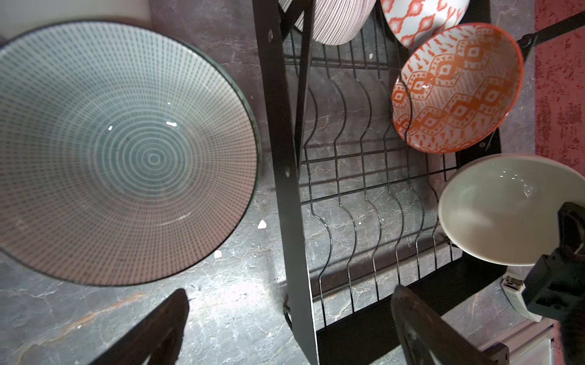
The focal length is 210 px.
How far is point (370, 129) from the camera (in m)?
0.262
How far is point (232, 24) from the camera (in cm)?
19.9
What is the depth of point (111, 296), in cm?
16.4
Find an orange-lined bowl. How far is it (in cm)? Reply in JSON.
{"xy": [462, 74], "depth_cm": 23.1}
